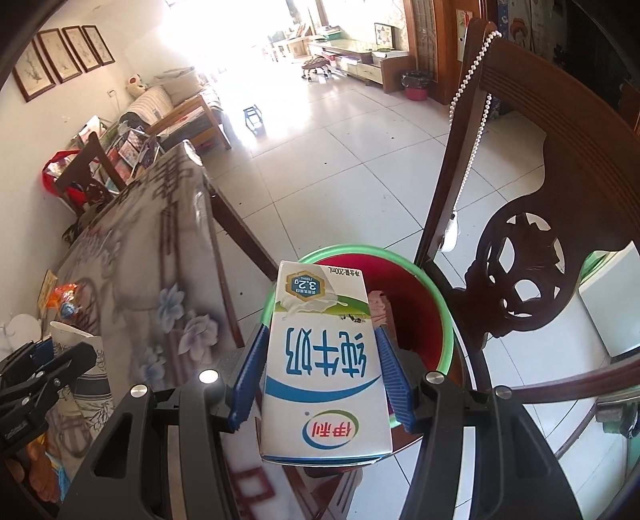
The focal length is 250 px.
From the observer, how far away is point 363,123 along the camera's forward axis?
1620mm

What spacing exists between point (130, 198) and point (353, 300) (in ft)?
2.068

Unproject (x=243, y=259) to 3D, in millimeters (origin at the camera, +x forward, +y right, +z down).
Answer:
(1234, -402, -52)

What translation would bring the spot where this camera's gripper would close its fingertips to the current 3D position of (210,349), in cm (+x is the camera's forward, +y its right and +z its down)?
(11.0, -12.1, 5.1)

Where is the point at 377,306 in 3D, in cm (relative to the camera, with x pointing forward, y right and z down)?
(37.2, 8.8, 5.7)

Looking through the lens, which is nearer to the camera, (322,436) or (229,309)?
(322,436)

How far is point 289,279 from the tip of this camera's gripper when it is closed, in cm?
3.7

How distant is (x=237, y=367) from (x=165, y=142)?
2276 millimetres

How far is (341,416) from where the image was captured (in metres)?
0.088

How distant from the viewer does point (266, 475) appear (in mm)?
172

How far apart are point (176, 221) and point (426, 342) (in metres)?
0.438

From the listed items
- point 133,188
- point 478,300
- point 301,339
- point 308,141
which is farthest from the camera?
point 308,141

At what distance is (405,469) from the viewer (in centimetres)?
64.2

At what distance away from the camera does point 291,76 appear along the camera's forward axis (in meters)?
2.579

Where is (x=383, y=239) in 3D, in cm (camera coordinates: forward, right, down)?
(111.0, 28.9, -14.1)

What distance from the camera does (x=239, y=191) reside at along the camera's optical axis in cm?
152.1

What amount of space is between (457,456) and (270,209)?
141.3 centimetres

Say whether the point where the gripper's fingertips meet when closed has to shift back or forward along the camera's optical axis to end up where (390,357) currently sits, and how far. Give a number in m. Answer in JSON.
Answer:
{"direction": "back", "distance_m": 0.034}

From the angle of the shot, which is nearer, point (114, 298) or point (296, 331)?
point (296, 331)

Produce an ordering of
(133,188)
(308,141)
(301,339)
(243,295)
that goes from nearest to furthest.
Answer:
(301,339) → (133,188) → (243,295) → (308,141)

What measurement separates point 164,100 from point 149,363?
10.480 feet

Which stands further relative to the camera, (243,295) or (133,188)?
(243,295)

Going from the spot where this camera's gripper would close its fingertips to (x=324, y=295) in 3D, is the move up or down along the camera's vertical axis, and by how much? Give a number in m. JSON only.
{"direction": "up", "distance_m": 0.023}

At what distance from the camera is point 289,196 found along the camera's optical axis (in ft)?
4.527

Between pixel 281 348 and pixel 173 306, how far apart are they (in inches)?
9.42

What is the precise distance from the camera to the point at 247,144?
6.042ft

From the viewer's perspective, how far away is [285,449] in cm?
7.6
